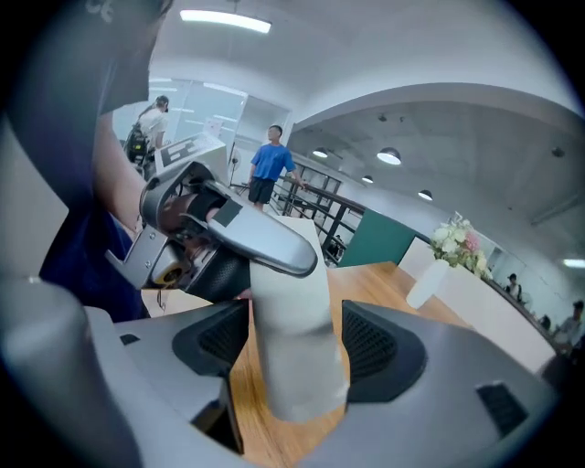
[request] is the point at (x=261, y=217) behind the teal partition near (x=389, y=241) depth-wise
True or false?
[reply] false
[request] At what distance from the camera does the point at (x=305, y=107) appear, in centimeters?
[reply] I'd estimate 216.4 cm.
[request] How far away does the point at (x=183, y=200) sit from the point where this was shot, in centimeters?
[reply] Around 8.8 cm.
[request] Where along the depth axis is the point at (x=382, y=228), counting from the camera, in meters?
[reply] Estimated at 0.846 m.
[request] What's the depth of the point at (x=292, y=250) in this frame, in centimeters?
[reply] Close to 8.0 cm.
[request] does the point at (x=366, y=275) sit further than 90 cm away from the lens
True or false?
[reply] false
